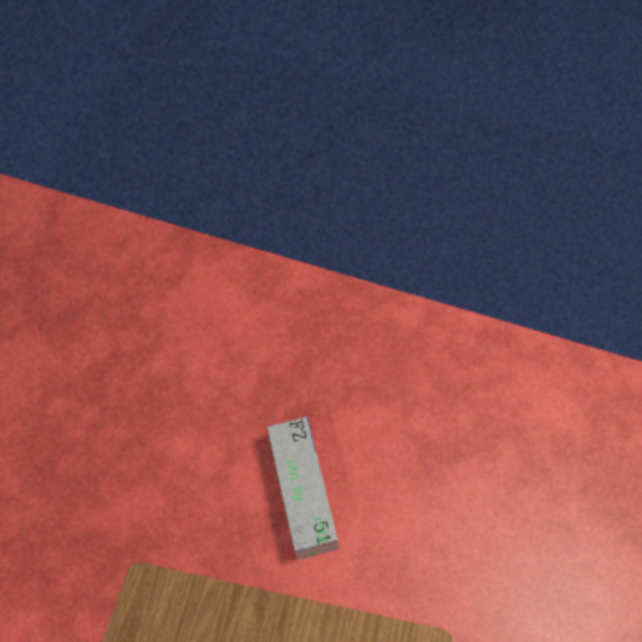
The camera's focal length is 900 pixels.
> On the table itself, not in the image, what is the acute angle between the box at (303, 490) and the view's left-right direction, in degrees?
~77 degrees
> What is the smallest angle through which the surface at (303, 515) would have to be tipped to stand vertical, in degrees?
~90 degrees
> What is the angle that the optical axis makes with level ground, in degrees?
~61 degrees
